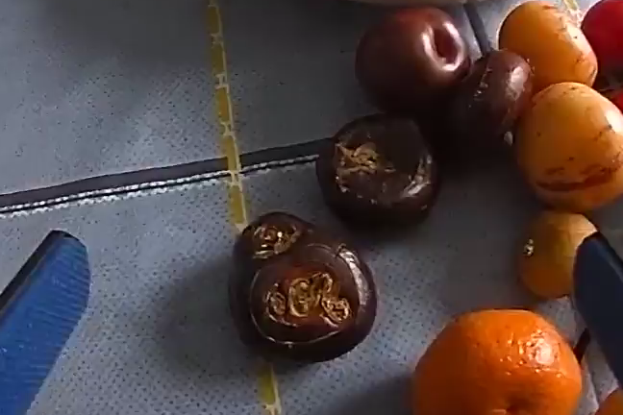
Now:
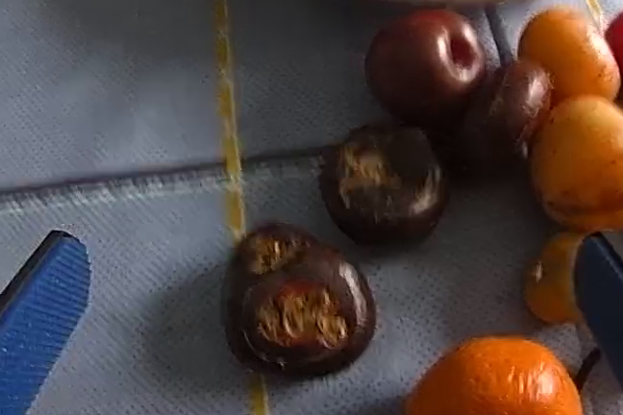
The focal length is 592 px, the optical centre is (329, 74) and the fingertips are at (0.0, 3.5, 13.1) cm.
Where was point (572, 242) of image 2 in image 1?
[561, 219]
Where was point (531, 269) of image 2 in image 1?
[522, 245]
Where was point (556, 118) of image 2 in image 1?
[538, 102]
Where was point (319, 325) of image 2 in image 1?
[324, 306]
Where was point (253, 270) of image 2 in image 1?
[258, 257]
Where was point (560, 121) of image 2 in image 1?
[542, 105]
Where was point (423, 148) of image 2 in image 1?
[414, 137]
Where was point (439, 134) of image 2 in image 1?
[429, 123]
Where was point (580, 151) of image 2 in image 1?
[563, 132]
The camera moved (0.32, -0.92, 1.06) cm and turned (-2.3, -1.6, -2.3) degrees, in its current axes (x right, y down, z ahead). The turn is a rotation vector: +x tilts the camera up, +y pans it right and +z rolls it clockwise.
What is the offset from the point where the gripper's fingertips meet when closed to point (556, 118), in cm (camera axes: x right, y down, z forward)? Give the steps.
Same point in image 1: (538, 102)
Lens distortion: noticeable, but triangulation still works here
With the camera's turn undone = (538, 102) rotated by (2.3, 1.6, 2.3) degrees = (556, 87)
Shift in y = 87 - 118 = -31 px
Pixels from centre = 87 - 74 = 13 px
Depth = (focal length * move down - pixels from centre * move ahead) / shift = (592 * (-0.92) - 13 * 1.06) / (-31) = (-544.64 - 13.78) / (-31) = -558.42 / (-31) = 18.0 cm
Right of the camera: about 7.3 cm
Down from the camera: about 1.4 cm
From the fingertips = (right, down, depth) - fingertips = (7.3, 1.4, 18.0) - (0.0, 3.5, 13.1) = (7.3, -2.1, 4.9) cm
Between the fingers? no
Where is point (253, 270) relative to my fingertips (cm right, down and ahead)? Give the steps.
Same point in image 1: (258, 257)
Lens distortion: small
With the camera's turn undone = (258, 257) rotated by (2.3, 1.6, 2.3) degrees = (269, 228)
Shift in y = 228 - 270 = -42 px
Pixels from centre = 228 - 74 = 154 px
Depth = (focal length * move down - pixels from centre * move ahead) / shift = (592 * (-0.92) - 154 * 1.06) / (-42) = (-544.64 - 163.24) / (-42) = -707.88 / (-42) = 16.9 cm
Right of the camera: about -2.3 cm
Down from the camera: about 5.9 cm
From the fingertips = (right, down, depth) - fingertips = (-2.3, 5.9, 16.9) - (0.0, 3.5, 13.1) = (-2.3, 2.4, 3.8) cm
Between the fingers? no
